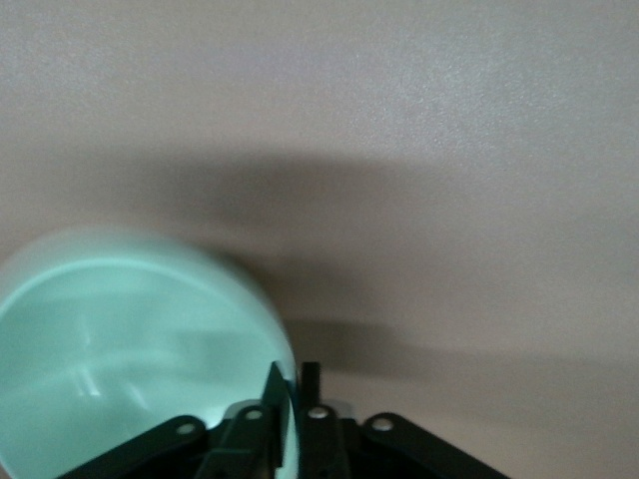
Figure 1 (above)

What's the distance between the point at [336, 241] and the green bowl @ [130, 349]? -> Approx. 11.6 centimetres.
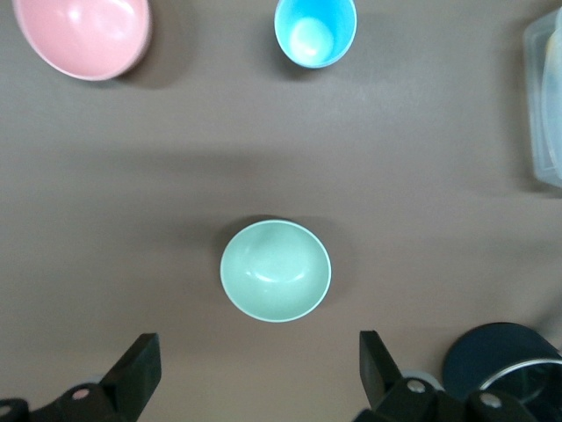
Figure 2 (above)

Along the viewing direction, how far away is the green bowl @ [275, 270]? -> Approx. 46.5 centimetres.
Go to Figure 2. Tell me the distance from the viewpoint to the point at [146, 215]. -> Approx. 45.3 centimetres.
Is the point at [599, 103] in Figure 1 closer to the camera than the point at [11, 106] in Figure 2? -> Yep.
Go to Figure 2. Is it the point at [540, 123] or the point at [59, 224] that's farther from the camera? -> The point at [59, 224].
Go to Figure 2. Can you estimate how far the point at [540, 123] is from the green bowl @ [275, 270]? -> Approx. 36.1 centimetres.
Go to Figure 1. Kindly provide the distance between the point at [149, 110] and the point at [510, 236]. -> Approx. 16.8 centimetres.
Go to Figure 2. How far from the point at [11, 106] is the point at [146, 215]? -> Approx. 20.9 centimetres.
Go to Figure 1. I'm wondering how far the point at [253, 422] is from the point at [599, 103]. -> Approx. 17.3 centimetres.
